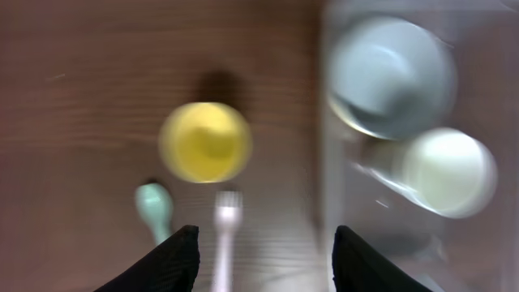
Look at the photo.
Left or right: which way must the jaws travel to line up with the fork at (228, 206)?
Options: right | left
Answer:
left
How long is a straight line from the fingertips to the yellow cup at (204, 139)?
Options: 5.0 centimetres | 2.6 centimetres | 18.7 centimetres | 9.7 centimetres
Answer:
18.7 centimetres
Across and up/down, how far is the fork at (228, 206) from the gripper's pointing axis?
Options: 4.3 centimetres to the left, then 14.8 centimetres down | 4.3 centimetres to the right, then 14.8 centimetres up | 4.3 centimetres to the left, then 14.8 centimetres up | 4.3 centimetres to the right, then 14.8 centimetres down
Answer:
4.3 centimetres to the left, then 14.8 centimetres down
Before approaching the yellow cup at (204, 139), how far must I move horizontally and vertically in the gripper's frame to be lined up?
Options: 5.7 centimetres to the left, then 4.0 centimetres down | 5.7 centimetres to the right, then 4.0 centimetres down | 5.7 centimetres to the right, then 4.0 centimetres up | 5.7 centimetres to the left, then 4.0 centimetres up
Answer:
5.7 centimetres to the left, then 4.0 centimetres down
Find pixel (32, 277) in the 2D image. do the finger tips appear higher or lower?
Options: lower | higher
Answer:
higher
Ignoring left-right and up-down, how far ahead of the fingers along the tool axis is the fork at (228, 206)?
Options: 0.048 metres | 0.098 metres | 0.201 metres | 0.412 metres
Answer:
0.201 metres
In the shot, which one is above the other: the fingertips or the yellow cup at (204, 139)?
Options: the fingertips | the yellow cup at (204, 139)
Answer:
the yellow cup at (204, 139)
